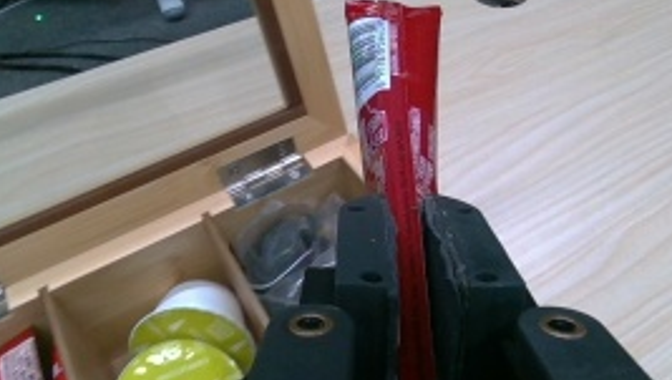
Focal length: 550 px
From the long red sachet near (401, 101), how far is point (33, 142), in cm?
Answer:
36.1
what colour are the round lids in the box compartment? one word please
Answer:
green
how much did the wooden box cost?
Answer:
can't tell from the photo
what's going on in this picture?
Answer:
a black gripper is holding a slim red packet next to an open wooden box with compartments that hold small items like pods with green lids.
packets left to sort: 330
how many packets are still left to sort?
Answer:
there are 330 packets left to sort.
